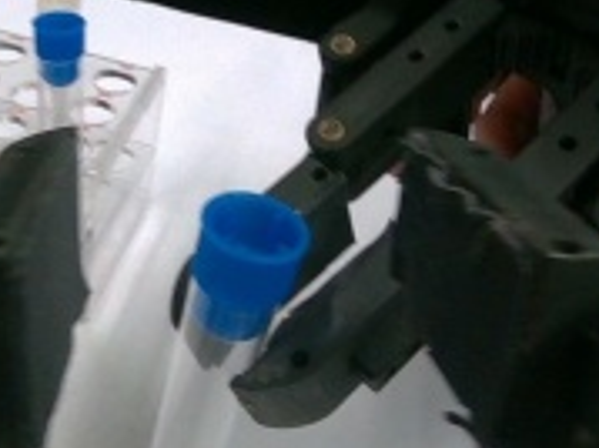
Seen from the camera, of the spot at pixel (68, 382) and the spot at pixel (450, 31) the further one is the spot at pixel (68, 382).
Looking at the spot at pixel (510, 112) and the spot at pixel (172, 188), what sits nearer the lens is the spot at pixel (510, 112).
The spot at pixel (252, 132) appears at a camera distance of 39.5 cm.
